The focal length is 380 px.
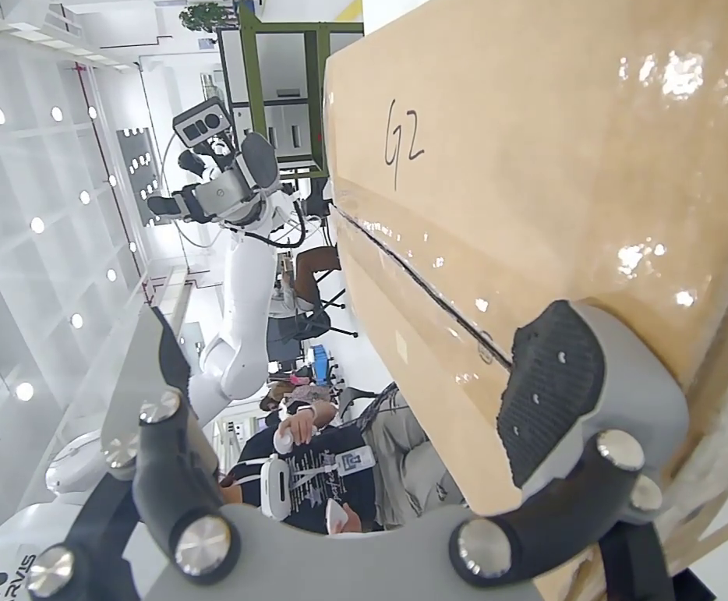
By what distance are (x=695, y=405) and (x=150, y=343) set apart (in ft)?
0.415

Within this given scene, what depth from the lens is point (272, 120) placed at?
6.247ft

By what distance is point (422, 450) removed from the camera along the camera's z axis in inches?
40.92

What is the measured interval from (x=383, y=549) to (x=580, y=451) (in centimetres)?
4.1

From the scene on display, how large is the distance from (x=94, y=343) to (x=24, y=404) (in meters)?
1.413

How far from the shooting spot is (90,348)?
5.422 metres

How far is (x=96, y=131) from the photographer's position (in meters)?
6.019

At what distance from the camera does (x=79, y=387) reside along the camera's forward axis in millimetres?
5033

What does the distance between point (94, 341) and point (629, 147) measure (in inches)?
271.03

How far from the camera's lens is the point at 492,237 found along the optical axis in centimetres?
12.6

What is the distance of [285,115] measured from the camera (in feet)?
6.263

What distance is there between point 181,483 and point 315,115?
2051mm

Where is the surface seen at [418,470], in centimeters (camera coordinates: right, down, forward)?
(14.3, 46.6, 102.0)

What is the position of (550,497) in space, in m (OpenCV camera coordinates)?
(0.032, 0.034, 0.063)

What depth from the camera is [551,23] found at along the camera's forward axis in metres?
0.084

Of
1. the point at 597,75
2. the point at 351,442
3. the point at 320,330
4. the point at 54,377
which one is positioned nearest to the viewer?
the point at 597,75

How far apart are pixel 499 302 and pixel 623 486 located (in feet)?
0.243

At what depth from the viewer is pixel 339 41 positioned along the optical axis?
168.4 centimetres

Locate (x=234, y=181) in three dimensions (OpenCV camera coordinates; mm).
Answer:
(-154, -139, 431)

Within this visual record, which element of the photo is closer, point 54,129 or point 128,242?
point 54,129

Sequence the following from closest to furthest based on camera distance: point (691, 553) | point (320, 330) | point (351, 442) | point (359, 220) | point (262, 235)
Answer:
point (691, 553)
point (359, 220)
point (262, 235)
point (351, 442)
point (320, 330)

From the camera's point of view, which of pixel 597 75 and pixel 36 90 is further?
pixel 36 90

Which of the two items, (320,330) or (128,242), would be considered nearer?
(320,330)
